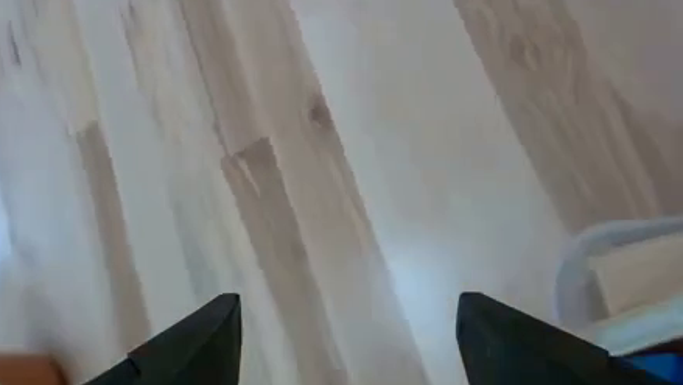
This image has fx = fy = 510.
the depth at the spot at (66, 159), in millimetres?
The depth is 396 millimetres.

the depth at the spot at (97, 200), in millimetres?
The depth is 376 millimetres.

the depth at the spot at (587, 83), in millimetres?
The depth is 257 millimetres.

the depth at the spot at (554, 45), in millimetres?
The depth is 265 millimetres.

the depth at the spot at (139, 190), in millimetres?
The depth is 360 millimetres.

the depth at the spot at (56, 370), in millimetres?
The depth is 365 millimetres.

